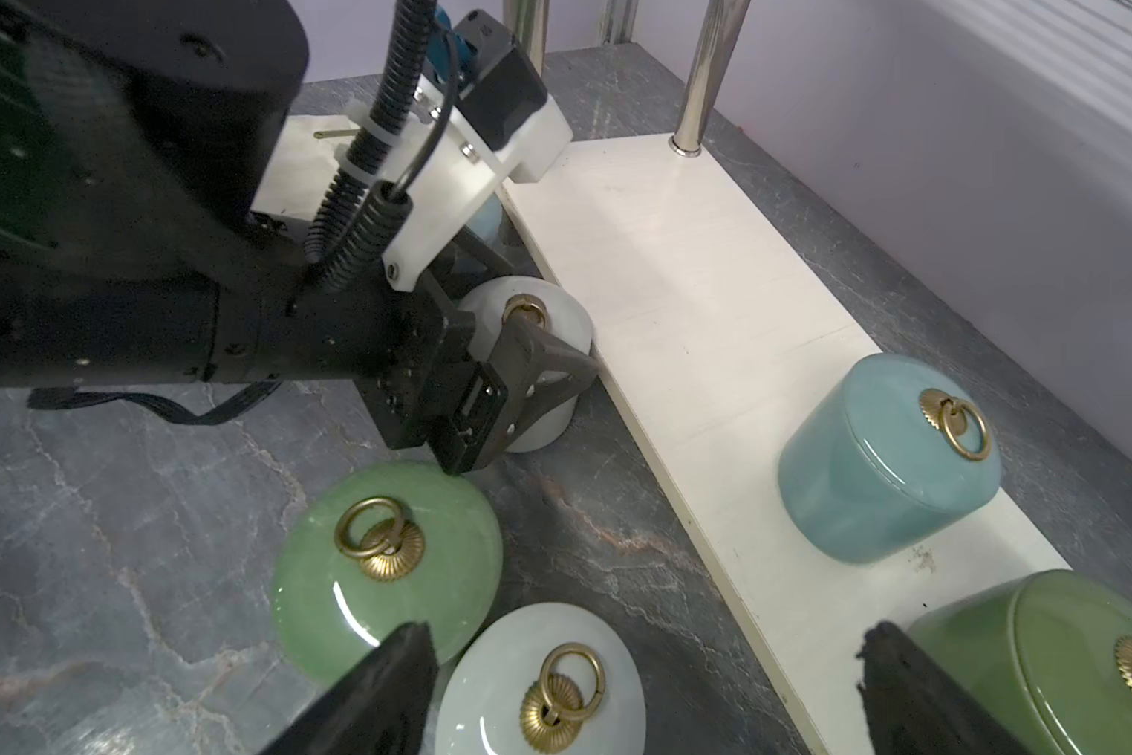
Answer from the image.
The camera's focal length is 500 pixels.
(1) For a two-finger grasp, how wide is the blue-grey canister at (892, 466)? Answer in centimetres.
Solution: 9.8 centimetres.
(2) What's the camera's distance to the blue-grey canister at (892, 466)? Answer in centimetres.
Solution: 20.6 centimetres.
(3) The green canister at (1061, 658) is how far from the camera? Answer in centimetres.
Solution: 17.3 centimetres.
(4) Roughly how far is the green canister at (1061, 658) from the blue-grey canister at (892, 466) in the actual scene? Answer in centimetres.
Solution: 7.8 centimetres.
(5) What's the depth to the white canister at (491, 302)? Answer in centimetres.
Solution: 23.8 centimetres.
